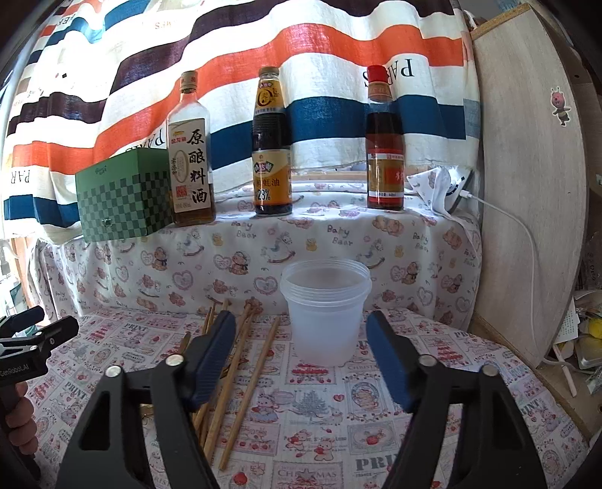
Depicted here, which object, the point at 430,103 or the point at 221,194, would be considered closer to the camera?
the point at 430,103

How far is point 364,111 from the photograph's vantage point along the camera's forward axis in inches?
12.74

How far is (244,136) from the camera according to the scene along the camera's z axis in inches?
13.56

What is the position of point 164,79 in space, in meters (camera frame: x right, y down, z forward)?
(-0.271, -0.347, 0.298)

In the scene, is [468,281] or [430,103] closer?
[430,103]

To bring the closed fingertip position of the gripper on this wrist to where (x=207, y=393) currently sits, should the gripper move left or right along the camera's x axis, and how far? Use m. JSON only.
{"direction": "left", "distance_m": 0.035}

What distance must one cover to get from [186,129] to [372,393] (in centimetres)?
41.2

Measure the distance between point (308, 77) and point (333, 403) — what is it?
40.5cm

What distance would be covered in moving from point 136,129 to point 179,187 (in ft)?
0.728

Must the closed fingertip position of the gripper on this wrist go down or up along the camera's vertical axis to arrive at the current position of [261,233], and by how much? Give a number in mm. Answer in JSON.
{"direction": "up", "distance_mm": 64}

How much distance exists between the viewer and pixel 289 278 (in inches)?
10.03

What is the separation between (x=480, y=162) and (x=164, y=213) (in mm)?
532

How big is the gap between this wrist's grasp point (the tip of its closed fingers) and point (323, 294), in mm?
78

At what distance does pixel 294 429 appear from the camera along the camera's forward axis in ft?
0.527

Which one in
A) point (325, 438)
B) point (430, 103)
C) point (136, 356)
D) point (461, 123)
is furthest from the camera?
point (461, 123)

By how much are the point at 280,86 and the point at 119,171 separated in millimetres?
279

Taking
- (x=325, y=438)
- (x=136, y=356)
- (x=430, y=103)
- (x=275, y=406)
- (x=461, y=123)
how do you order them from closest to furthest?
(x=325, y=438)
(x=275, y=406)
(x=136, y=356)
(x=430, y=103)
(x=461, y=123)

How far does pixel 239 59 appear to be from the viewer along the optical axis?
282 millimetres

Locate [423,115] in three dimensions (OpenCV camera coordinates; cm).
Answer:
(18.8, -21.2, 27.1)

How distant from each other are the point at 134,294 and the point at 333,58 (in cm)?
51.9

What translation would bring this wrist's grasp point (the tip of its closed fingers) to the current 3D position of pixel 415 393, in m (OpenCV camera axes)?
(0.036, 0.009, -0.071)

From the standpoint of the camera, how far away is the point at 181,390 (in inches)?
2.31

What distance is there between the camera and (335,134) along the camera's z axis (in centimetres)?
29.8

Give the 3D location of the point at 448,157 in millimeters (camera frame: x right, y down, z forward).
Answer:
(251, -165, 311)

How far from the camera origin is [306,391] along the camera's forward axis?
0.678 ft

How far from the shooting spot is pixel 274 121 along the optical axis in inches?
11.81

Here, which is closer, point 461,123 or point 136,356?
point 136,356
